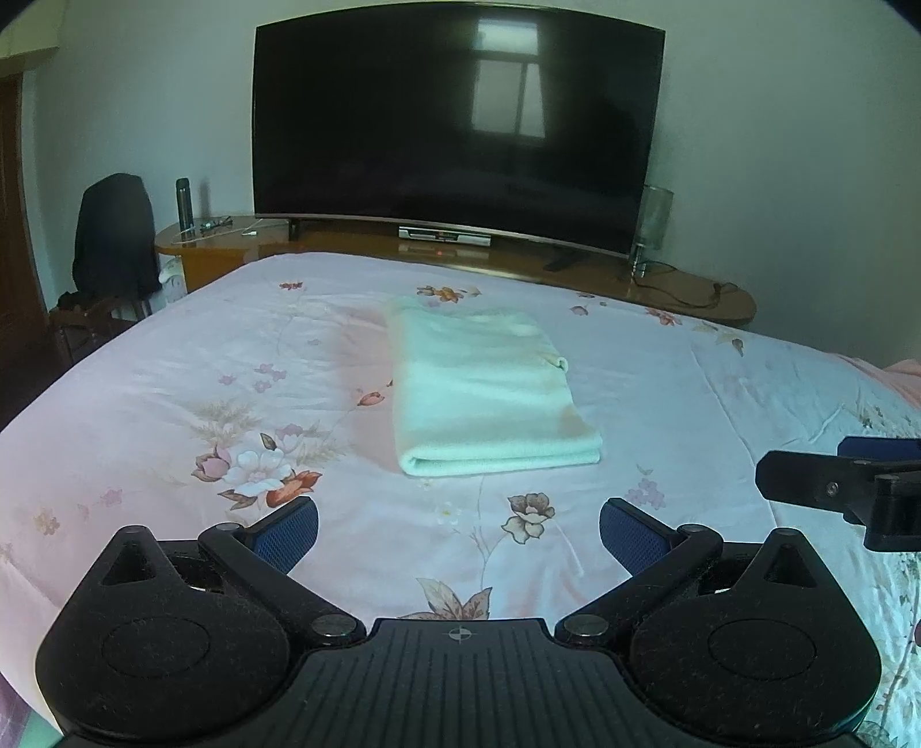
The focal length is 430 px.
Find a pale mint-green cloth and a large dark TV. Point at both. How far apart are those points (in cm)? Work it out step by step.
Pale mint-green cloth: pixel (484, 386), depth ~ 42.8 cm
Large dark TV: pixel (455, 127), depth ~ 100.6 cm
Difference across the image ~ 72.7 cm
Depth difference = 100.6 - 42.8 = 57.8 cm
Total distance = sqrt(difference across the image**2 + depth difference**2) = sqrt(72.7**2 + 57.8**2) = 92.9 cm
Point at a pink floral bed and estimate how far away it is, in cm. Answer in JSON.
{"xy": [173, 392], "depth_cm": 40.9}
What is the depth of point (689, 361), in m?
0.586
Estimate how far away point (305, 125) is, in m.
1.047
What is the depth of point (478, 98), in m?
0.948
